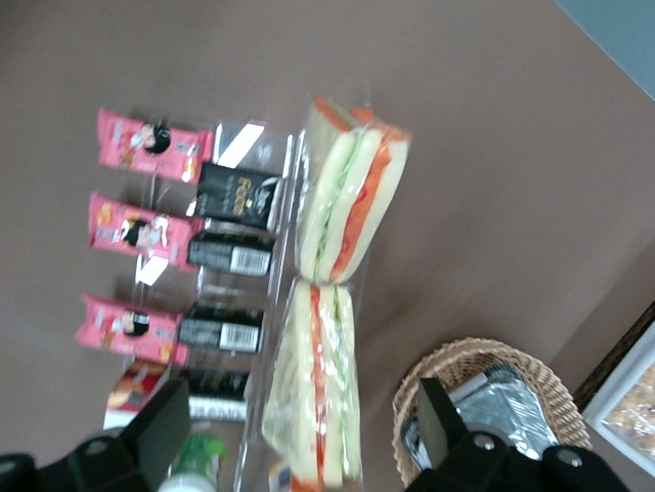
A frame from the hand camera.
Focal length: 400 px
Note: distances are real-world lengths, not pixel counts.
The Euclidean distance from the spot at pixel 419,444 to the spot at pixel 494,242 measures 26.5 cm.
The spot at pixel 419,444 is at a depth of 46.2 cm.
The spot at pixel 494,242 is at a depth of 50.7 cm.
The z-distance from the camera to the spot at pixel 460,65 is 46.9 cm.
